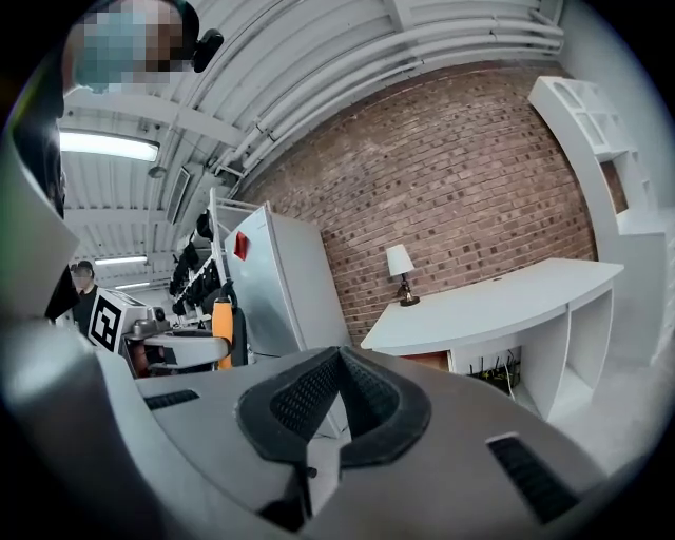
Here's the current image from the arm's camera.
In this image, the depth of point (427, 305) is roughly 0.84 m.
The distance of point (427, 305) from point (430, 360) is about 0.32 m.
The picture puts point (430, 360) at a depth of 0.63 m.
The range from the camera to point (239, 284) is 0.98 m.
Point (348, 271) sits 1.30 m from the camera.
